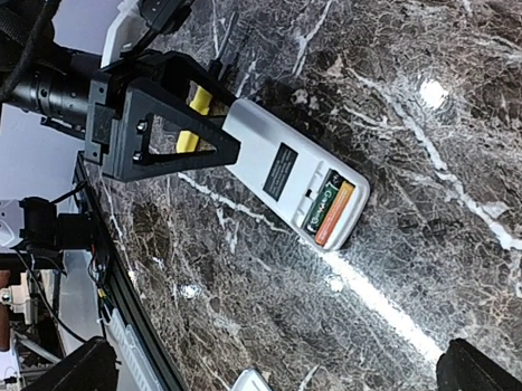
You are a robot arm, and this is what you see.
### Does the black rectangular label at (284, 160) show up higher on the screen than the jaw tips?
yes

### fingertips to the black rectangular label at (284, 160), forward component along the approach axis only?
0.170 metres

